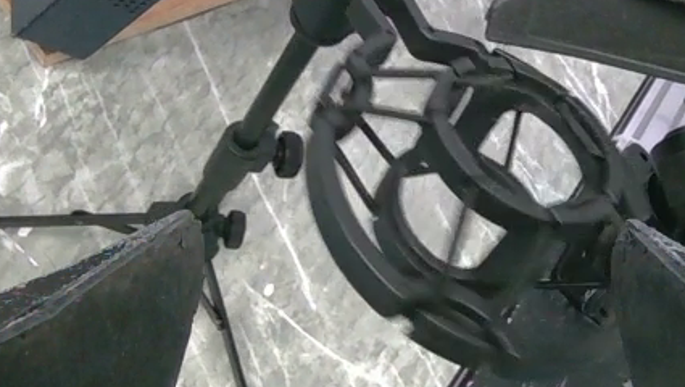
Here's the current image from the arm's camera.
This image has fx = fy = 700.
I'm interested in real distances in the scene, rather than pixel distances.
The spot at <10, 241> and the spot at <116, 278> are 33.1 centimetres apart.
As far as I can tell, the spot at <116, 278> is 11.3 centimetres from the camera.
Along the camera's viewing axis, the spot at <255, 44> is 52.7 centimetres out.
